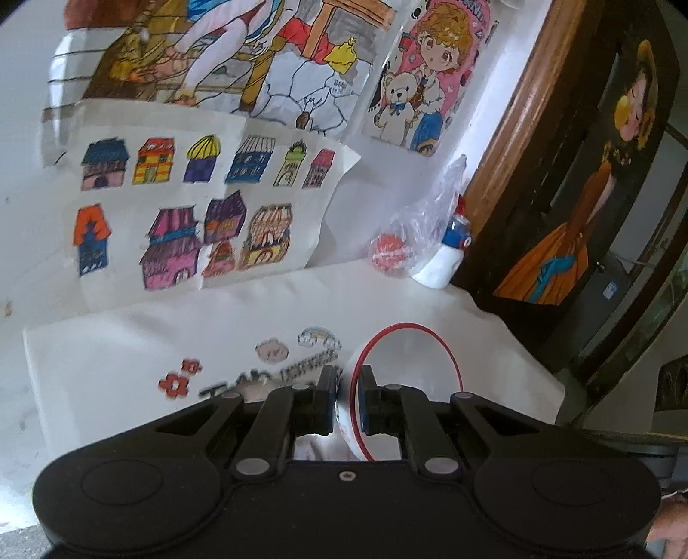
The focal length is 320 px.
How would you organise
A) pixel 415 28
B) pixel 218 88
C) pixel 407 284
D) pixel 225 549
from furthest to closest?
pixel 407 284 > pixel 415 28 > pixel 218 88 > pixel 225 549

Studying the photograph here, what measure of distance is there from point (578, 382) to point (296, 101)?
2.60 meters

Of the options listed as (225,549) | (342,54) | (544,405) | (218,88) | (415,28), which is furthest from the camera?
(544,405)

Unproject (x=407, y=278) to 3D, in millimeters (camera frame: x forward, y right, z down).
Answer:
(645, 122, -38)

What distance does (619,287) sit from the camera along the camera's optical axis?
1.43 m

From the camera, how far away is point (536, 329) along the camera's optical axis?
4.411ft

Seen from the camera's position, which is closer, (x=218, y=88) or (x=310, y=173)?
(x=218, y=88)

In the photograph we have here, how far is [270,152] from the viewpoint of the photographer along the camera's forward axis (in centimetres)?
34.8

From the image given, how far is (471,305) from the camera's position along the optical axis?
656 mm

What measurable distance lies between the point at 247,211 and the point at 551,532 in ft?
1.35

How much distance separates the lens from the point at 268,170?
0.37 m

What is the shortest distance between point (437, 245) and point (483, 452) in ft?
1.80

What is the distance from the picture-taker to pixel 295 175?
400 millimetres

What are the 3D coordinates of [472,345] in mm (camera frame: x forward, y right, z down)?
(541, 223, 85)

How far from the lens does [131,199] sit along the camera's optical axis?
257mm

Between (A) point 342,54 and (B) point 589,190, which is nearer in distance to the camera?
(A) point 342,54

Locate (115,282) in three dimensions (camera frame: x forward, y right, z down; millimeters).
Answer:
(297, -262, -17)

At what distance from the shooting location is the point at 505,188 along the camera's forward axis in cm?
60.7

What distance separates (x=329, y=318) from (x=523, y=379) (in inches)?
14.76

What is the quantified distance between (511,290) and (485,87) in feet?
2.28

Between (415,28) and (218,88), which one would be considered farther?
(415,28)

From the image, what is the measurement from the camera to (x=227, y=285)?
427 millimetres

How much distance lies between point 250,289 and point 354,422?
346 millimetres
